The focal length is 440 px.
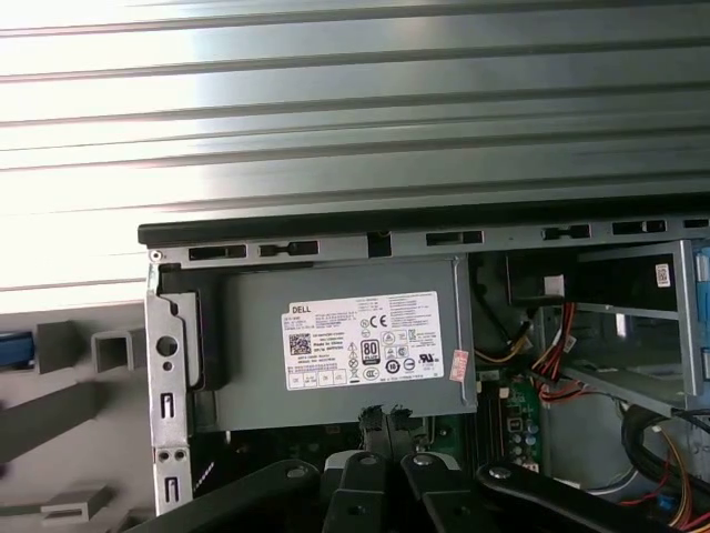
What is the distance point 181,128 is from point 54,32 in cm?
13.6

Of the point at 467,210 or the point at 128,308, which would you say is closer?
the point at 467,210

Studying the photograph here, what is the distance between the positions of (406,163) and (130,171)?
236 mm

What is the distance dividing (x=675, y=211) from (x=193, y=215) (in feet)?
1.096

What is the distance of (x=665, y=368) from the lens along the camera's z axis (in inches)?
13.12

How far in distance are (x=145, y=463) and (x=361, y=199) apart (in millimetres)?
284

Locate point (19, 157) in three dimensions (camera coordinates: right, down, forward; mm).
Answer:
(-285, -97, 368)

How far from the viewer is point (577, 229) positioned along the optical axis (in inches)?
8.30

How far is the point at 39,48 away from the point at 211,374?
13.98 inches

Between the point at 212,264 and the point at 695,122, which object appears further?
the point at 695,122

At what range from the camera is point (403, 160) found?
0.377 metres

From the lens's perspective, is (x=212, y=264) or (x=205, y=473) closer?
(x=212, y=264)

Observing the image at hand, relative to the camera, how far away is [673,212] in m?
0.212

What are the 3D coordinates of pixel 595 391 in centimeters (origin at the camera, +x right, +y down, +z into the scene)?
(19.4, 9.6, 35.1)

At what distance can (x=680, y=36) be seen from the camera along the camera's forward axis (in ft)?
1.273

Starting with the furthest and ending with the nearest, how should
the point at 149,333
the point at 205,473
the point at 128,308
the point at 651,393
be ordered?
1. the point at 128,308
2. the point at 651,393
3. the point at 205,473
4. the point at 149,333

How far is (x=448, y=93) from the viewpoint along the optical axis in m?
0.380

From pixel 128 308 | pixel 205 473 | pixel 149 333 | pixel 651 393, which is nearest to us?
pixel 149 333

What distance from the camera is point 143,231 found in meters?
0.198

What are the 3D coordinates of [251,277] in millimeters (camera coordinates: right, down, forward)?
(-50, 3, 214)

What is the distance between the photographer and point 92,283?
0.368m

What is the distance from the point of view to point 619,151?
0.383 metres

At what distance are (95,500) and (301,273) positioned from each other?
0.286m
